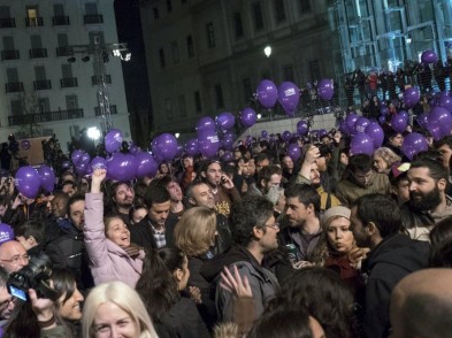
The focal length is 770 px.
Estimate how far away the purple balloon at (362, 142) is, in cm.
934.4
